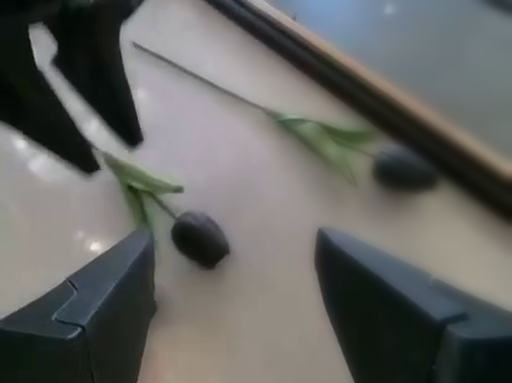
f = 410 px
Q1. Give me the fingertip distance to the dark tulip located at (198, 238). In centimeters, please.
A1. 19.2

